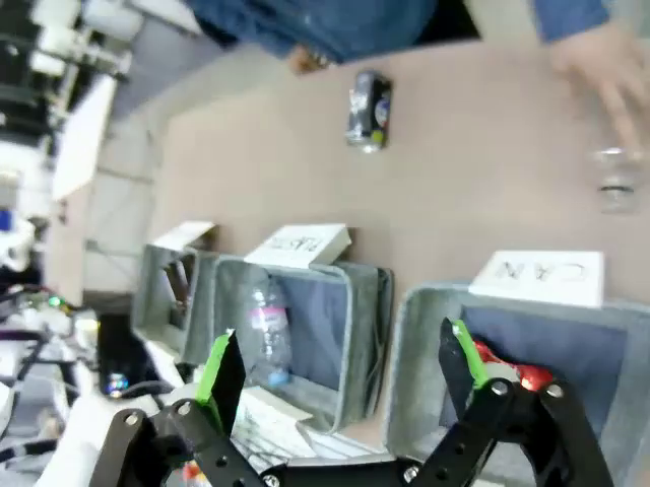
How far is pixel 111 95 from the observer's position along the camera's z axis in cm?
159.3

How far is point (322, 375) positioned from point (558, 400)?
48.8 cm

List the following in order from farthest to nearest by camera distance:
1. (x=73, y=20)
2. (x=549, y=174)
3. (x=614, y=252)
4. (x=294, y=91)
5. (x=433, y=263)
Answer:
1. (x=73, y=20)
2. (x=294, y=91)
3. (x=433, y=263)
4. (x=549, y=174)
5. (x=614, y=252)

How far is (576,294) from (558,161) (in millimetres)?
182

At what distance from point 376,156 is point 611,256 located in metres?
0.35

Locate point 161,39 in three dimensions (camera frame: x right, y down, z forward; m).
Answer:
(-1.949, -2.461, 3.509)

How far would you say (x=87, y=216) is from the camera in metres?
1.55

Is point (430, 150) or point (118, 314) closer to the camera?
point (430, 150)

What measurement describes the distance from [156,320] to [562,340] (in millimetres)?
829

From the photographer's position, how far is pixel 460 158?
45.2 cm

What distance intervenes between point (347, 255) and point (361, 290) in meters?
0.12

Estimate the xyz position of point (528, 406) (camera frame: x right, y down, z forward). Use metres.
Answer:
(0.059, 0.046, 0.091)

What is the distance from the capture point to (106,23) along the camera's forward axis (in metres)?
3.42

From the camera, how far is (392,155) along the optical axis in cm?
51.6

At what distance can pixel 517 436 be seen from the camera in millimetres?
92

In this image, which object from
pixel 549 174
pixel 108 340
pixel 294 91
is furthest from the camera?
pixel 108 340

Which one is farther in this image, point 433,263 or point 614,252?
point 433,263

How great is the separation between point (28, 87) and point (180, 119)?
5.52 m

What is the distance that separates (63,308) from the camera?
1.60 metres

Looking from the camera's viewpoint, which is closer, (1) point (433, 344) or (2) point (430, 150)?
(1) point (433, 344)

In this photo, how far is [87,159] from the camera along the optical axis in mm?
1639

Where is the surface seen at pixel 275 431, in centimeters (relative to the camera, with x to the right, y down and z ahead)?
(-8.3, 28.3, 52.4)

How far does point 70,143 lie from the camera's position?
2069mm
